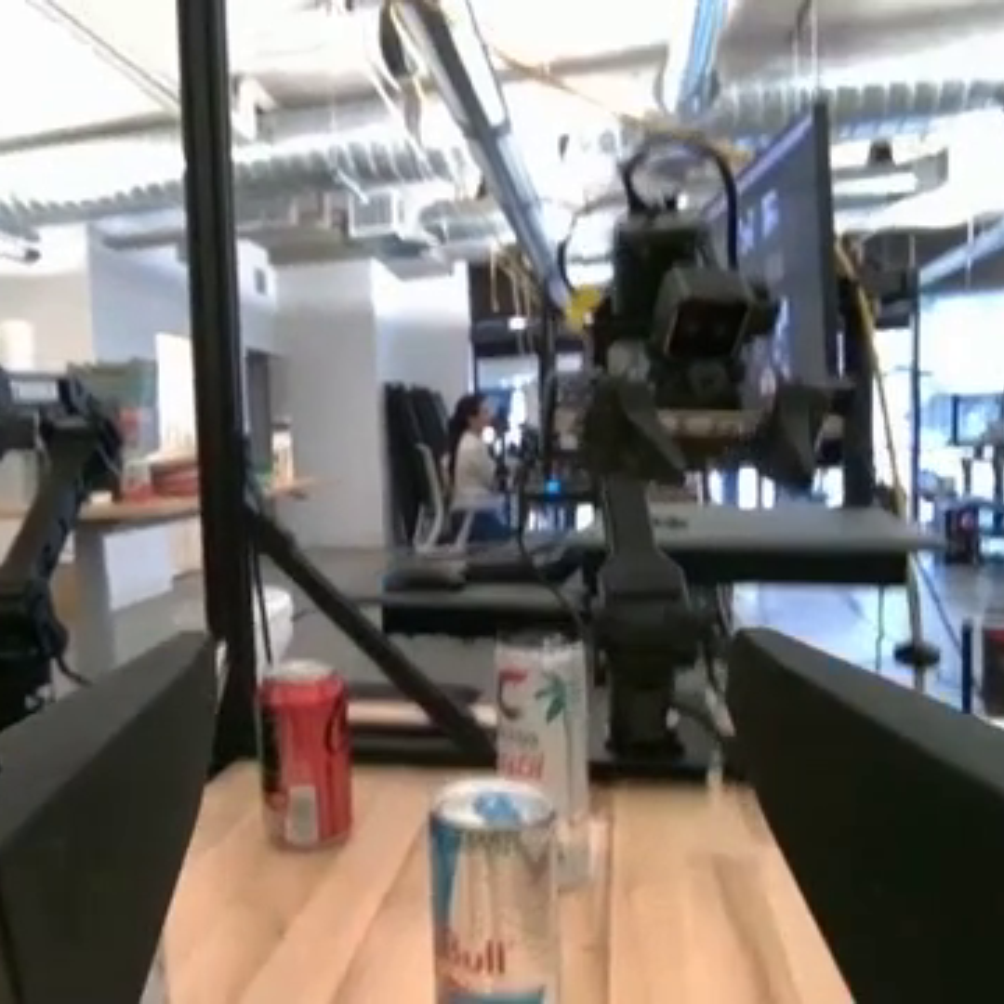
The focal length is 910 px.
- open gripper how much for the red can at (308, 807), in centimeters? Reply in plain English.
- roughly 5.9 cm
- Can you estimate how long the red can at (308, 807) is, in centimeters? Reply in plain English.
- Around 12.6 cm long.
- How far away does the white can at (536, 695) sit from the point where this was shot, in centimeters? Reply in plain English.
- Roughly 55.2 cm from the viewpoint.
